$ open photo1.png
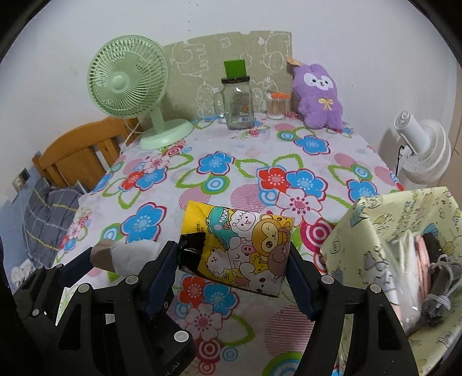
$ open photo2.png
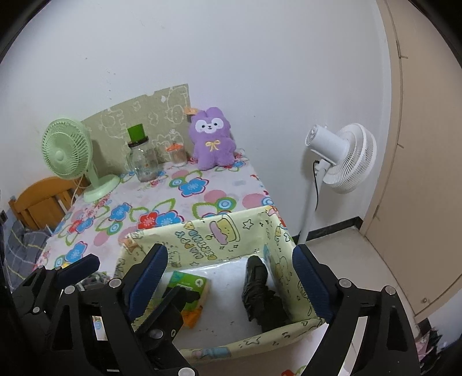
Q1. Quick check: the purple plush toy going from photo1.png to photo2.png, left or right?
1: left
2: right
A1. 1

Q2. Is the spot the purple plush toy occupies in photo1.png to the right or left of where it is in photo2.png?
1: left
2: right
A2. 2

